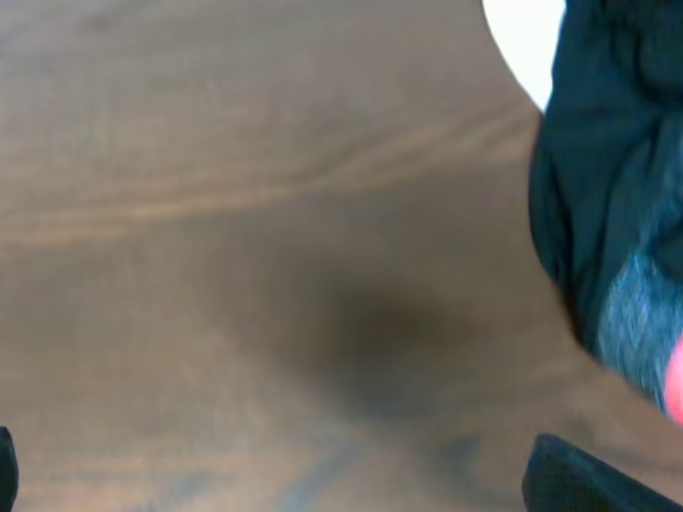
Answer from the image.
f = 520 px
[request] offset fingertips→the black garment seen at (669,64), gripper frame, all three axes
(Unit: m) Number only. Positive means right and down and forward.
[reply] +0.260, -0.063, +0.296
